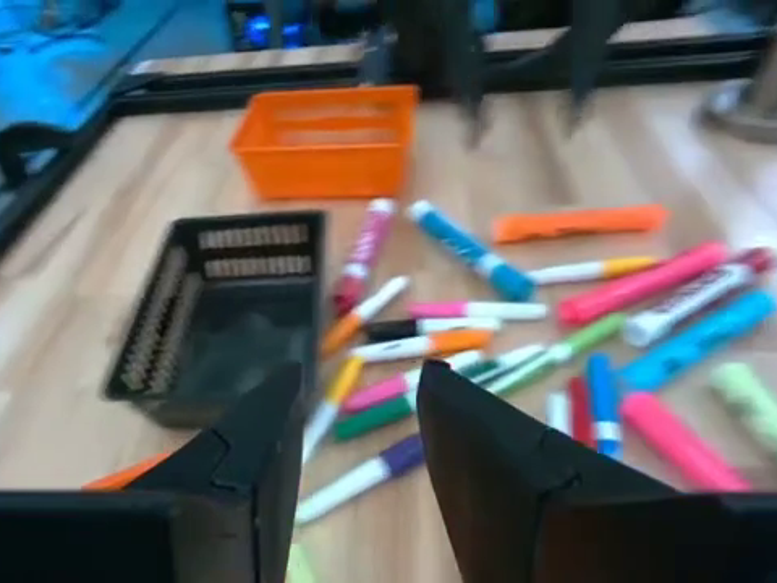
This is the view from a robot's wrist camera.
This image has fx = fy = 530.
Input: Printing this photo line by line beginning at the top, would the blue-and-white marker near column 601, row 381 start printing earlier than the blue marker near column 515, row 289? Return JSON.
Output: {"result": "no"}
Input: The purple marker near column 400, row 459 is not as close as the blue-and-white marker near column 601, row 381 to which side edge of the photo, left or right? Return JSON.
Output: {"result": "right"}
Input: In a left-right mirrored copy of the photo, which side of the purple marker near column 400, row 459 is the blue-and-white marker near column 601, row 381 on, left or right? Return JSON.
Output: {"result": "left"}
Input: If the image is covered over from the bottom upward, is the blue marker near column 515, row 289 hidden before the blue-and-white marker near column 601, row 381? Return JSON.
Output: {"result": "no"}
